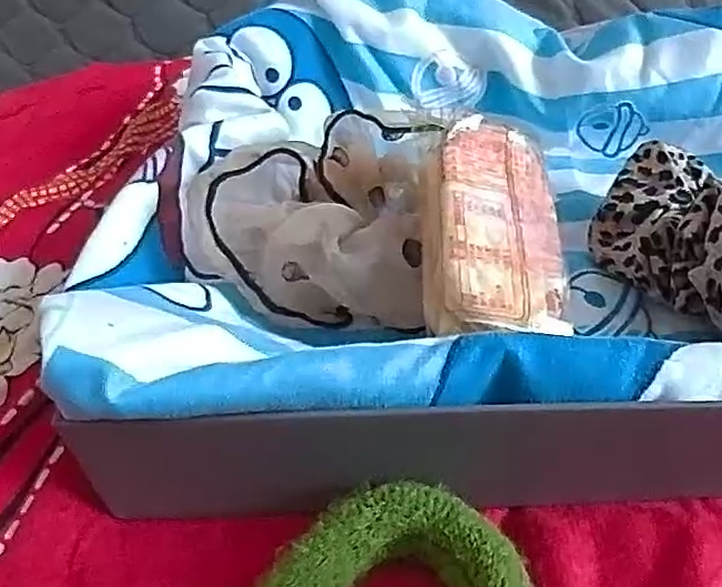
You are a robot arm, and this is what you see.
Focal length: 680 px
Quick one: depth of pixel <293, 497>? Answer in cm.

16.6 cm

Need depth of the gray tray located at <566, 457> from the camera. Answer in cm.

15.3 cm

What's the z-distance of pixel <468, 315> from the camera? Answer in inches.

6.8 in

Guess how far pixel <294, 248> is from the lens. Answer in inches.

7.9 in

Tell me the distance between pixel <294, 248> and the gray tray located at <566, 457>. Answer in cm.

9.8 cm

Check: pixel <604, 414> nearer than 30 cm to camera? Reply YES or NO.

YES

